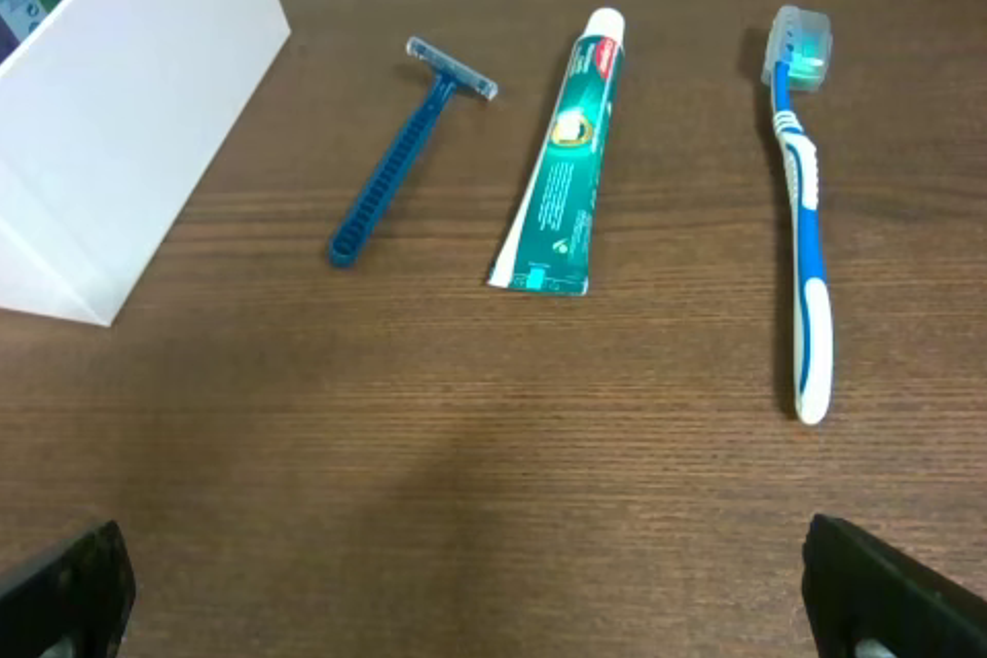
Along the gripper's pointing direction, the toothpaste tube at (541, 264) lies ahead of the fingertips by 15.2 cm.
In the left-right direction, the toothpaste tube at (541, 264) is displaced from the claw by 3.1 cm to the right.
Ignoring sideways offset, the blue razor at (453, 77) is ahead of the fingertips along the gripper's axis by 24.9 cm.
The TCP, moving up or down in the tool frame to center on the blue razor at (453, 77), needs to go 4.3 cm up.
